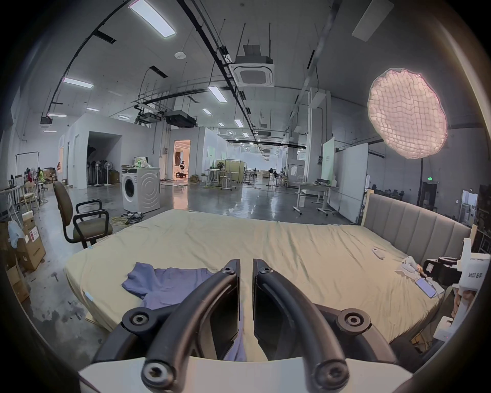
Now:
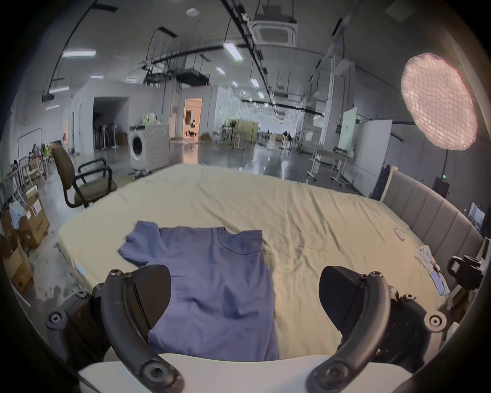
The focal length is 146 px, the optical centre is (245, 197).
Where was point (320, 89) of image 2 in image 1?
[300, 124]
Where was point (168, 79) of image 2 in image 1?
[158, 121]
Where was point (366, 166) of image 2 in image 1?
[350, 192]
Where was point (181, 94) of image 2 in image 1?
[171, 136]
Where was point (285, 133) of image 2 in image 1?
[271, 170]
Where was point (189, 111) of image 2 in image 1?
[178, 152]
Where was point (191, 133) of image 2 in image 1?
[181, 175]
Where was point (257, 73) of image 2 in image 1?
[240, 113]
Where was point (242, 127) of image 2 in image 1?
[229, 168]
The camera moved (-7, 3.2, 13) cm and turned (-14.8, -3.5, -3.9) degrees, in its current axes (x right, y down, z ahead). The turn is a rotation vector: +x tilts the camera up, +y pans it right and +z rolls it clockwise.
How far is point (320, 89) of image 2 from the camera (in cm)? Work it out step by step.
In image 1: (300, 124)
Lens distortion: too large to triangulate
Estimated depth: about 522.6 cm
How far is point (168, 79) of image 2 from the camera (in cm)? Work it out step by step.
In image 1: (158, 121)
Lens distortion: too large to triangulate
Estimated depth: about 507.0 cm
